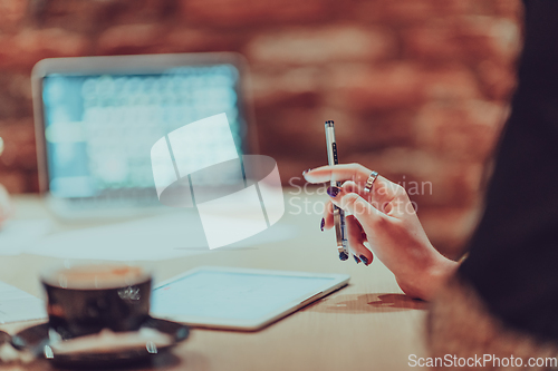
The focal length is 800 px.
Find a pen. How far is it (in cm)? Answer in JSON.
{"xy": [336, 184], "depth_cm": 83.1}
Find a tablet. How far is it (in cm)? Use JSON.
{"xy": [238, 295], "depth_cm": 76.9}
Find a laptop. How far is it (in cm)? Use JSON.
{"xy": [125, 124], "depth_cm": 125.3}
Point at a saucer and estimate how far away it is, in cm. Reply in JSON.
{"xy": [103, 344], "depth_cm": 64.7}
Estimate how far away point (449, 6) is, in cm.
151.9
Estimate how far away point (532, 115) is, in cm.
59.4
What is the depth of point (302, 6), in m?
1.534
